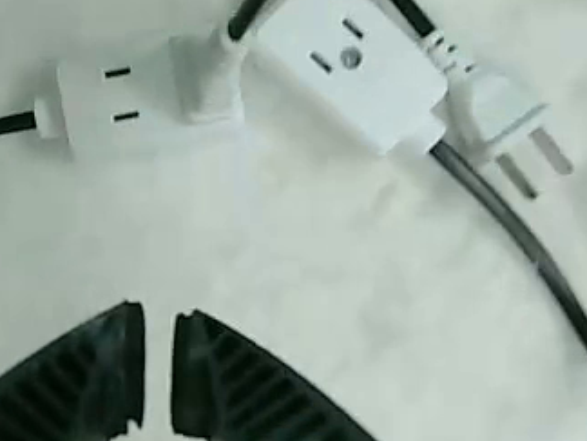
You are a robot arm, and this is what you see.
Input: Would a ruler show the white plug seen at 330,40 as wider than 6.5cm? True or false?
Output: false
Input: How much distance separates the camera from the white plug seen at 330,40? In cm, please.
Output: 21.0cm
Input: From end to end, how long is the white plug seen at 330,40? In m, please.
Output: 0.054m
